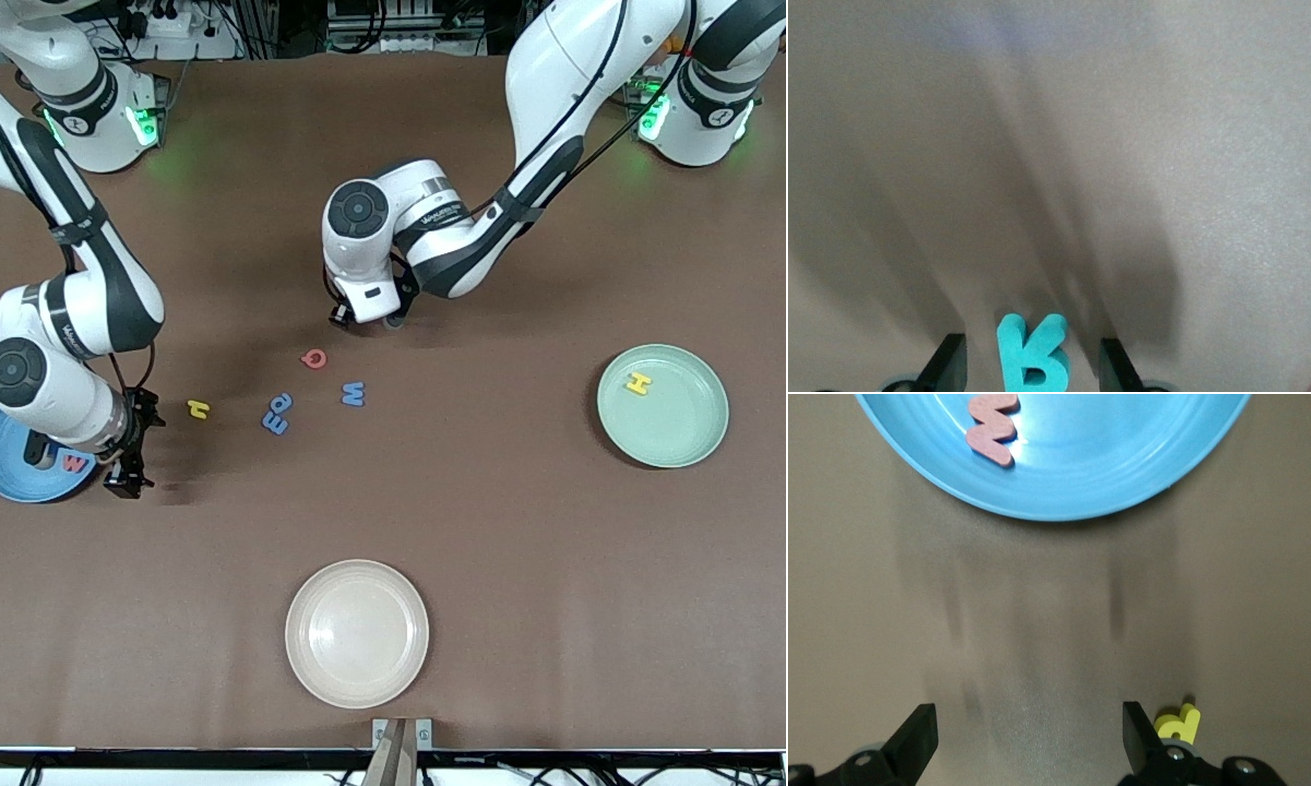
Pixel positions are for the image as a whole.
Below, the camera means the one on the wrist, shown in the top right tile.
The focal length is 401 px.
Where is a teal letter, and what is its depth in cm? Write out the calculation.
Pixel: (1033, 355)
Opposite edges: (1000, 358), (1065, 355)
Size in the image = √((1065 − 1000)² + (358 − 355)²) = 65 px
True size ≈ 2.5 cm
Distance = focal length × true size ÷ size in the image = 401 × 2.5 ÷ 65 = 15.4 cm
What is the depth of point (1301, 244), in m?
0.130
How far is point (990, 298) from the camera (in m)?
0.152
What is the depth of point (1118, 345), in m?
0.149
